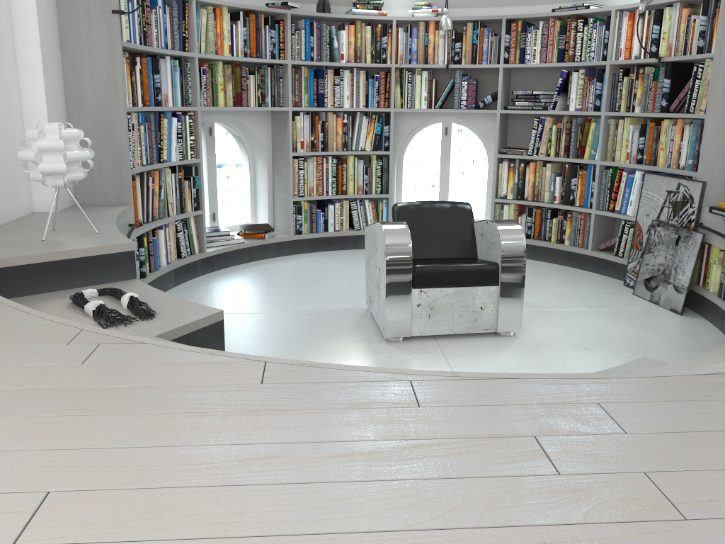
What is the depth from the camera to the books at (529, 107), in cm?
545.8
